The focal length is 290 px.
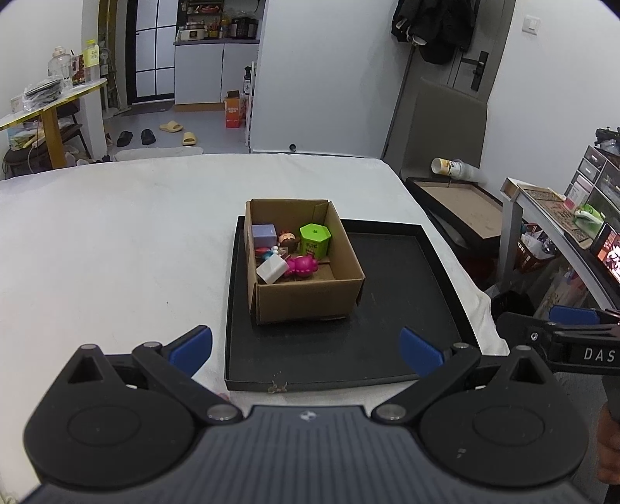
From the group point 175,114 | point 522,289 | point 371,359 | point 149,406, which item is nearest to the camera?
point 149,406

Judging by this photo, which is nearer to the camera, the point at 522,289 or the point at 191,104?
the point at 522,289

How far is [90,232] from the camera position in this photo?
496 millimetres

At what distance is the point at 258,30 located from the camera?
2.12m

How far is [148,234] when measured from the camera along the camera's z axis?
51.9 cm

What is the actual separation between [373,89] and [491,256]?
133.5 cm

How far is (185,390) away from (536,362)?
0.11m

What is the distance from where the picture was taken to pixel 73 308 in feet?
1.19

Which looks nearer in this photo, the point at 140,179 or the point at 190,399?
the point at 190,399

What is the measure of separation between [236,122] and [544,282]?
2279 millimetres

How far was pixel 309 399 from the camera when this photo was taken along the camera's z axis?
1.126ft

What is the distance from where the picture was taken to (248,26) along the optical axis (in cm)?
208.7

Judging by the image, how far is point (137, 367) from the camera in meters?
0.08

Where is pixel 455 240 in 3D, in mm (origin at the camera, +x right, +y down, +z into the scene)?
(391, -49, 697)

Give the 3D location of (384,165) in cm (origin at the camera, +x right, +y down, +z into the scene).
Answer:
(25.3, -31.0, 90.2)

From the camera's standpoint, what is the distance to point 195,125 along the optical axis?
83.07 inches

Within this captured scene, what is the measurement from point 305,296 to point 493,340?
366 millimetres

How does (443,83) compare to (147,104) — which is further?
(147,104)

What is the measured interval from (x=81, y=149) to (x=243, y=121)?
4.291 feet

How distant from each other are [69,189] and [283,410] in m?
0.91

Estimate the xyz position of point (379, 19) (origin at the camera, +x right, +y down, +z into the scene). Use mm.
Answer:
(414, -1385, 1202)

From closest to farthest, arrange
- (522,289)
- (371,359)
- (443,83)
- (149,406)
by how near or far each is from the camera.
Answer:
(149,406), (371,359), (522,289), (443,83)

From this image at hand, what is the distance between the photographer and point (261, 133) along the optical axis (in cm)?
168.8
